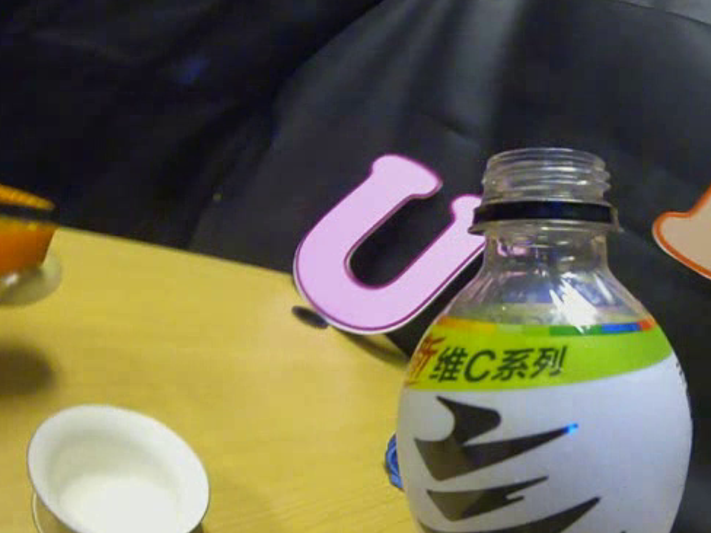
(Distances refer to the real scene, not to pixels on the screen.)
The distance of point 705,494 from point 277,73 is about 93.1 cm.
Judging by eye, point 676,386 is 6.6 cm from the camera.
The distance between the lens and point 646,257 is 43.0 cm.
Point 633,64 has a depth from the camera of 48.0 cm.
Point 276,456 sits 29.9 cm from the camera.
From the lens, point 557,38 is about 54.4 cm away.
